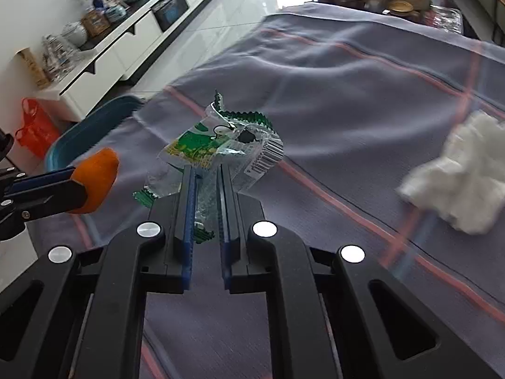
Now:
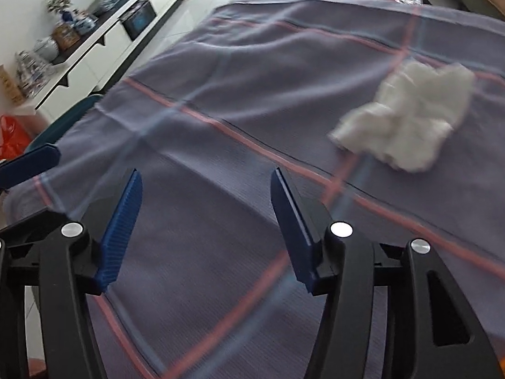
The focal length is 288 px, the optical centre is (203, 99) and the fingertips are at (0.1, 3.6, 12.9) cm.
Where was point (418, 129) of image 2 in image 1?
[480, 188]
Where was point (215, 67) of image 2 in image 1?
[273, 89]
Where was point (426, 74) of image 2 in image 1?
[491, 128]
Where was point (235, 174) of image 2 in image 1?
[296, 221]
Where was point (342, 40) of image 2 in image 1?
[409, 75]
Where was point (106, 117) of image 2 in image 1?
[146, 131]
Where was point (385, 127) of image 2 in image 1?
[451, 184]
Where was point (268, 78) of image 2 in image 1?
[332, 110]
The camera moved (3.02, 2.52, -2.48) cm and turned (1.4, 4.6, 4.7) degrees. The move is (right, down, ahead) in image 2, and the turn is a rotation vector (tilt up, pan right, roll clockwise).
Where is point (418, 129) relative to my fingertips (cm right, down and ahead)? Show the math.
In image 1: (480, 188)
Lens distortion: too large to triangulate
Depth by eye ≈ 14.2 cm
Right of the camera ≈ 13.4 cm
Down from the camera ≈ 1.8 cm
From the fingertips = (right, down, depth) − fingertips = (13.4, 1.8, 14.2) − (0.1, 3.6, 12.9) = (13.3, -1.8, 1.3) cm
If I closed now, would that point be between the fingertips? no
